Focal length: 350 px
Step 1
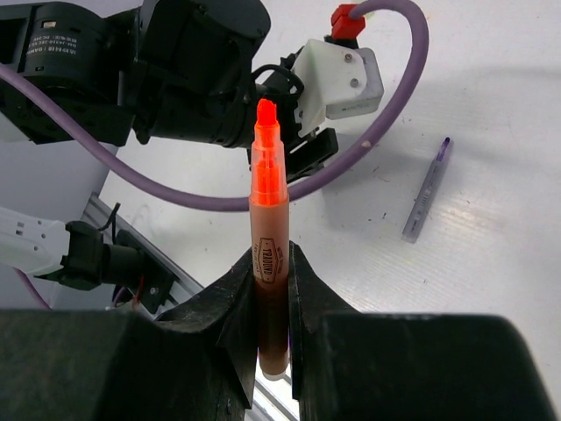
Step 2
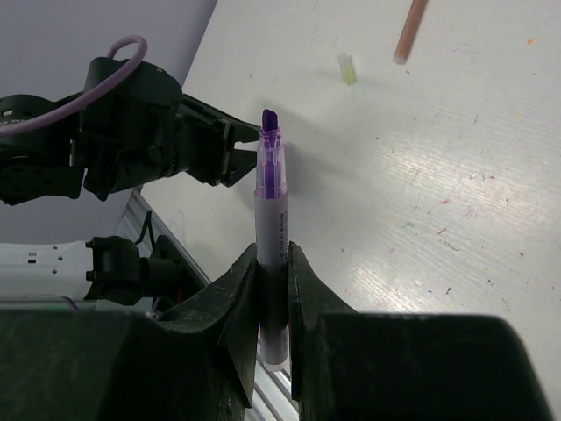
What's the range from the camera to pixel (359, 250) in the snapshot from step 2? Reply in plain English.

Maybe 14.3 inches.

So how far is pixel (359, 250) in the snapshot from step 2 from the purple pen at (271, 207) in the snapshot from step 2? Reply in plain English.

That's roughly 10.7 inches.

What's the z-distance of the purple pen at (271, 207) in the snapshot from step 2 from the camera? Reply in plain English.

I'd estimate 4.3 inches.

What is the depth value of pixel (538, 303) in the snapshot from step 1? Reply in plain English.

It's about 10.1 inches away.

